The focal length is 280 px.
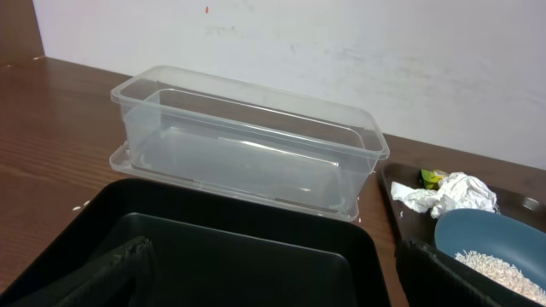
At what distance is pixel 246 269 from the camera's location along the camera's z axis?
0.870ft

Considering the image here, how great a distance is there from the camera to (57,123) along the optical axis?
0.406 meters

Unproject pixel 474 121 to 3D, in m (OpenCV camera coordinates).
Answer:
(0.428, -0.071, 0.589)

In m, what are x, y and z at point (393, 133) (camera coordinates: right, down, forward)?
(0.265, -0.047, 0.620)

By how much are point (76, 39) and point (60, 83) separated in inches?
5.01

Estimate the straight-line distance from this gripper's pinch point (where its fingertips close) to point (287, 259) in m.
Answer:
0.204

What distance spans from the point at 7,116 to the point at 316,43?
0.514 meters

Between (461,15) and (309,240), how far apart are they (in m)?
0.492

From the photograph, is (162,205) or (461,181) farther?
(461,181)

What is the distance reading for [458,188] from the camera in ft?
1.284

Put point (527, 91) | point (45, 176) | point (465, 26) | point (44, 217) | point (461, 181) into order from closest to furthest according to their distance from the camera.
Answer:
point (44, 217) < point (45, 176) < point (461, 181) < point (465, 26) < point (527, 91)

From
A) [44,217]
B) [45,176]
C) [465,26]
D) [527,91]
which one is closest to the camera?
[44,217]

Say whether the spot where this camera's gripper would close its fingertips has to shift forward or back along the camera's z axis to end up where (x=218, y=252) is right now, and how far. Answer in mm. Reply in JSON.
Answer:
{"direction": "forward", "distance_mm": 180}

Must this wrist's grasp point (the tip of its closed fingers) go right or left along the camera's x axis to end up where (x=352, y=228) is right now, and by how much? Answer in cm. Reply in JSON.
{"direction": "right", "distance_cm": 8.1}

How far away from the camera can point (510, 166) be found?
0.600 metres

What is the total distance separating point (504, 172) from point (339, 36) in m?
0.443

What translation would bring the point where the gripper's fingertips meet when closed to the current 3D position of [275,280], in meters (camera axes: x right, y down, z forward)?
(0.001, 0.086, 0.167)

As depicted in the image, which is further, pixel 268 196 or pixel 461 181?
pixel 461 181

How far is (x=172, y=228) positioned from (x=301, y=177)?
0.157 meters

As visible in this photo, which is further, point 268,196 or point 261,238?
point 268,196

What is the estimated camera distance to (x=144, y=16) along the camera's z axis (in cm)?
54.0

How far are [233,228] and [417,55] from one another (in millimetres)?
480

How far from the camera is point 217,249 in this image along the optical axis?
27.8cm

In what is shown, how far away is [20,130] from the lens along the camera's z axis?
0.374m

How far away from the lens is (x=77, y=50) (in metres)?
0.587

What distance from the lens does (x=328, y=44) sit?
0.535 meters

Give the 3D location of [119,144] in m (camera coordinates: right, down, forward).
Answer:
(-0.222, -0.014, 0.393)
